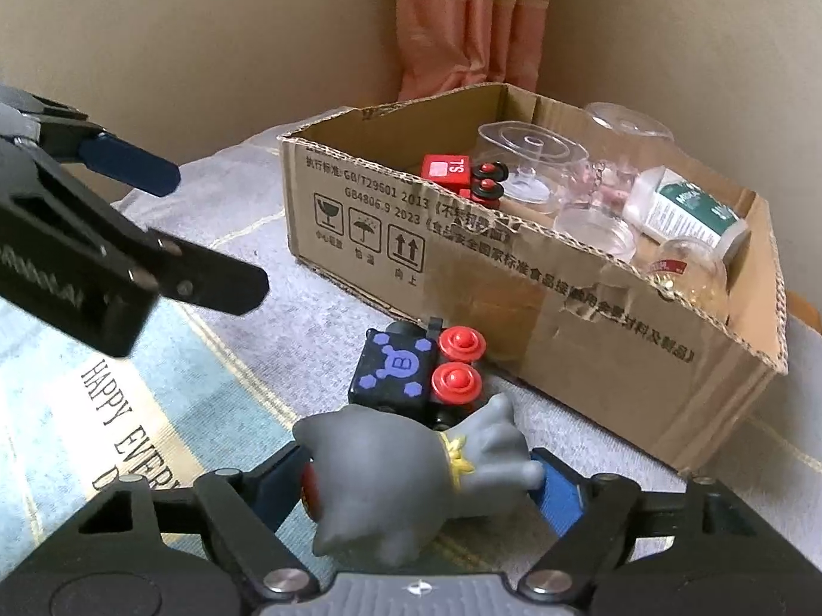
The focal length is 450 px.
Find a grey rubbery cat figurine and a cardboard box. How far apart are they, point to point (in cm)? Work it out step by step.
Grey rubbery cat figurine: pixel (386, 479), depth ~ 11.4 cm
Cardboard box: pixel (565, 317), depth ~ 16.4 cm
Offset across the image ~ 8.0 cm
Depth offset = 16.4 - 11.4 = 5.0 cm
Total distance = sqrt(offset across the image**2 + depth offset**2) = sqrt(8.0**2 + 5.0**2) = 9.4 cm
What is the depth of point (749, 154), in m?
0.593
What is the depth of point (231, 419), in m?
0.179
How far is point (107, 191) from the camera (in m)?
0.459
